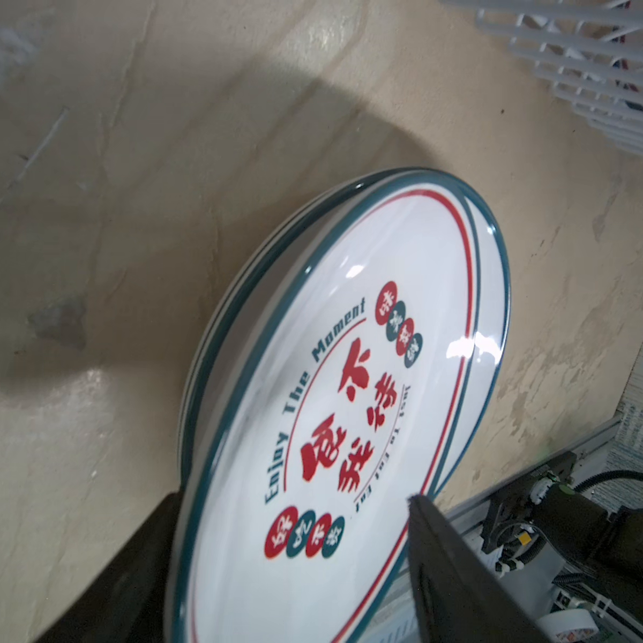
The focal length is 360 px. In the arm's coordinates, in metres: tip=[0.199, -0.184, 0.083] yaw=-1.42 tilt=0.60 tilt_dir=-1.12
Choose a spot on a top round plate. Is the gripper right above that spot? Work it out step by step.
Top round plate: at (352, 403)
Going straight down, the gripper lands at: (252, 463)
Gap right in the picture ≈ 0.058 m
Gap up in the picture ≈ -0.007 m (measured in the arm's xy plane; from this camera angle, the point appears above the landing spot)
Picture right, in the arm's axes = (cos(yaw), sin(yaw)) = (cos(-1.42), sin(-1.42)) = (0.150, -0.989)
Picture up, in the arm's axes = (-sin(yaw), cos(yaw)) = (0.989, 0.150)
Move = gap right * picture right + gap up * picture up = 0.058 * (0.150, -0.989) + (-0.007) * (0.989, 0.150) = (0.002, -0.058) m
Target = tip + move = (0.199, -0.184) + (0.002, -0.058) = (0.201, -0.242) m
Distance to move = sqrt(0.002^2 + (-0.058)^2) = 0.058 m
Lined up (within 0.02 m)? 0.058 >= 0.02, so no
